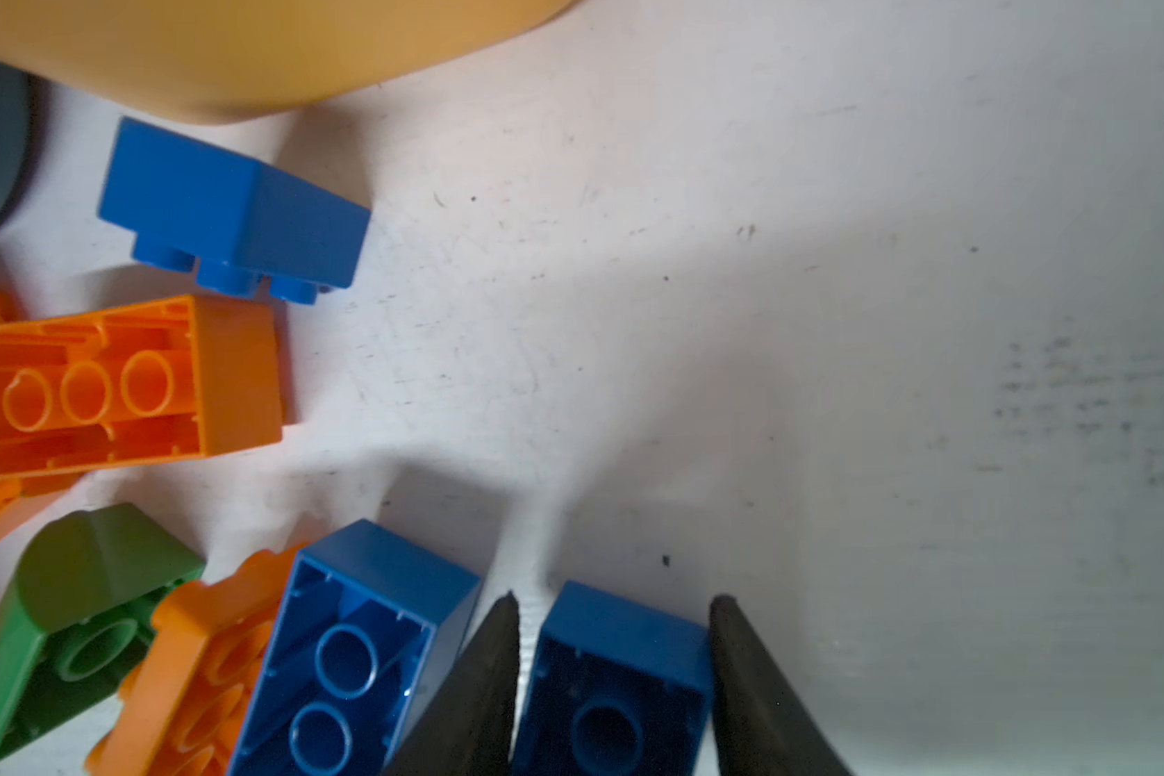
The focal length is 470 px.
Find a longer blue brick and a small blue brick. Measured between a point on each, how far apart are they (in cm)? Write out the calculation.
Longer blue brick: at (354, 649), depth ≈ 9.6 cm
Small blue brick: at (614, 686), depth ≈ 8.3 cm
Offset across the image ≈ 5.3 cm
Depth offset = 9.6 − 8.3 = 1.3 cm
Straight-line distance = √(offset across the image² + depth offset²) = √(5.3² + 1.3²) = 5.5 cm
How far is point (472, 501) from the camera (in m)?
0.11
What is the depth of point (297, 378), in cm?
11.8
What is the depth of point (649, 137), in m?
0.10
